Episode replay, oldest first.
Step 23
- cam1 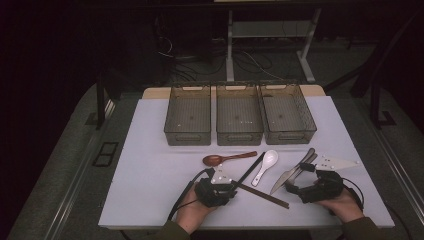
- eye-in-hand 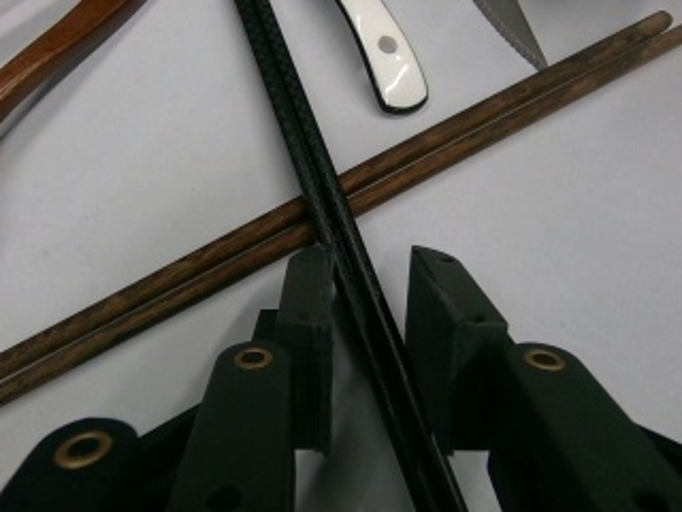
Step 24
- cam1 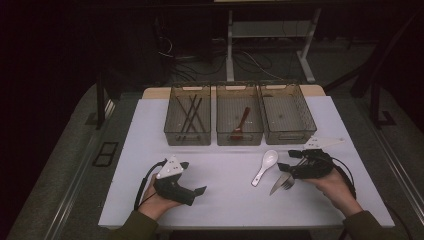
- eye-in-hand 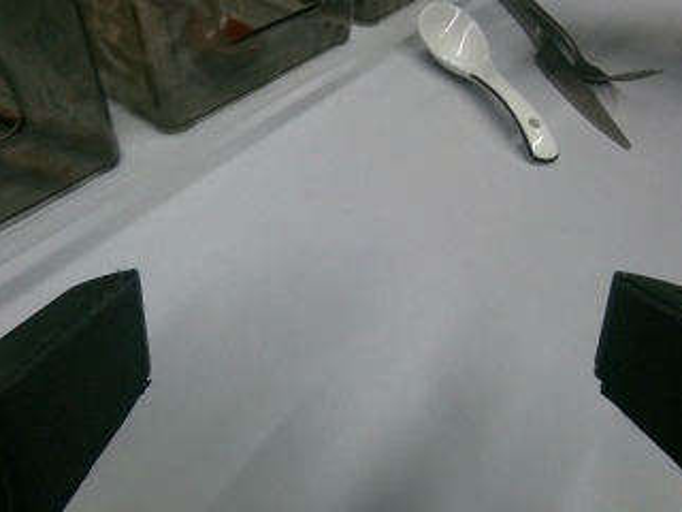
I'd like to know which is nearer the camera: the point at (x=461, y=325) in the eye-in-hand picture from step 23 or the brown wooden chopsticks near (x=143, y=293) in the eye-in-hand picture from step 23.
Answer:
The point at (x=461, y=325) in the eye-in-hand picture from step 23, it seems.
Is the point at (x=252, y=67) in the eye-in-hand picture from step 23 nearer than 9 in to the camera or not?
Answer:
yes
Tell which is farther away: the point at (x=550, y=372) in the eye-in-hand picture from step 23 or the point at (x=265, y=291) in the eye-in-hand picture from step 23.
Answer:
The point at (x=265, y=291) in the eye-in-hand picture from step 23 is deeper.
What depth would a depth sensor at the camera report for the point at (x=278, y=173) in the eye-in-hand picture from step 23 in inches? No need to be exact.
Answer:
Approximately 5 in.
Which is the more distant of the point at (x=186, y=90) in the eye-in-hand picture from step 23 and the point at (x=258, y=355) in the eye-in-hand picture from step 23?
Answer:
Farther: the point at (x=186, y=90) in the eye-in-hand picture from step 23
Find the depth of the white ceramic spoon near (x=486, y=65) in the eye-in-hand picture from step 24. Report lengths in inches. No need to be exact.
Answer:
11 in or so.
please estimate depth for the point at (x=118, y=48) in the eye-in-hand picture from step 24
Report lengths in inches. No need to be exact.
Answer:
The depth is 8 in.
